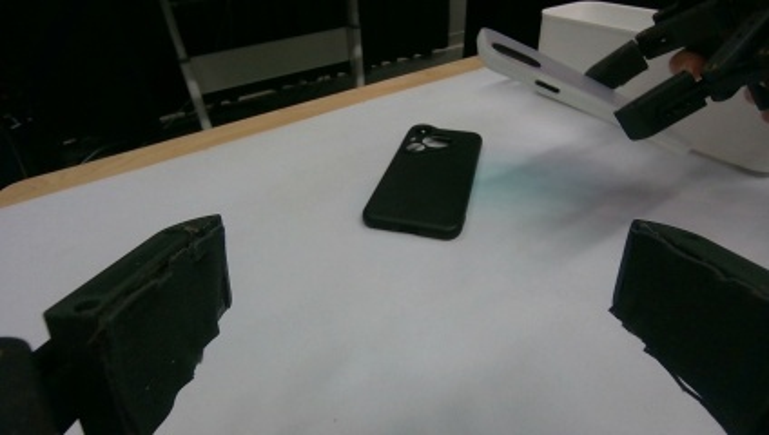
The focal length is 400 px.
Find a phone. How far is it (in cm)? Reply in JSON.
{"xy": [419, 196], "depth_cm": 31.8}
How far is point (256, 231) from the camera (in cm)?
30.8
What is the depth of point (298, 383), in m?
0.206
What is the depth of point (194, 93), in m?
1.563
